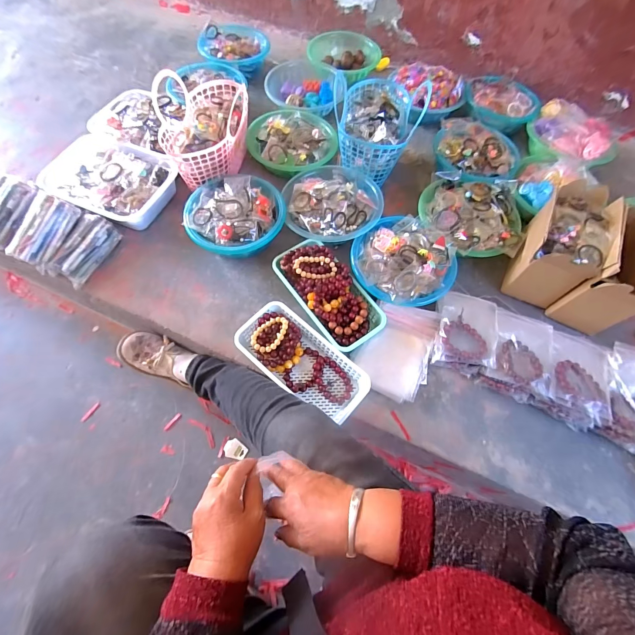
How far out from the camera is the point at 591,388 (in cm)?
62.1

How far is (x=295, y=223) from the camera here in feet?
2.51

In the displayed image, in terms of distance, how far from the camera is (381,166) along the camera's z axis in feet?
2.64

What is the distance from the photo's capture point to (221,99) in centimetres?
83.5

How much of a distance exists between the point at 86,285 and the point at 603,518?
1.14 metres

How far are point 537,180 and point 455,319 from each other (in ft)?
1.54

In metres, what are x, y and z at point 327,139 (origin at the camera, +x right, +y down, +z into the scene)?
(0.026, -0.480, 0.897)

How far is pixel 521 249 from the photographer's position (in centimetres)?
74.9

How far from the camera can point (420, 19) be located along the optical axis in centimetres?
106.9

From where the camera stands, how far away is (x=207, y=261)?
2.573 feet

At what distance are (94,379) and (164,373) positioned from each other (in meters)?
0.24

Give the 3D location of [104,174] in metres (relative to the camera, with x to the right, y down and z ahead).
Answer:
(-0.506, -0.339, 0.790)

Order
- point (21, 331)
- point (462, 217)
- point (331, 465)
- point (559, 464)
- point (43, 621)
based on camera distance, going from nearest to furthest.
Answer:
1. point (43, 621)
2. point (331, 465)
3. point (559, 464)
4. point (462, 217)
5. point (21, 331)

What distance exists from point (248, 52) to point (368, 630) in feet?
4.58

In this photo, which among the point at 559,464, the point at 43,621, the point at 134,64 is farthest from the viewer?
the point at 134,64

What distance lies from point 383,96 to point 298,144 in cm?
24.6

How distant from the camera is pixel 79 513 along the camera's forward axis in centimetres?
71.9

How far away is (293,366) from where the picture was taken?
66.1cm

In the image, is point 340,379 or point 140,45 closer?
point 340,379

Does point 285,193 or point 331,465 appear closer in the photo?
point 331,465

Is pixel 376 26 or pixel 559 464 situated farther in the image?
pixel 376 26

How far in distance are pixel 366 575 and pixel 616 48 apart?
144.8 cm

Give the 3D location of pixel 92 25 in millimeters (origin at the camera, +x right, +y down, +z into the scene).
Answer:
(-829, -1076, 1223)
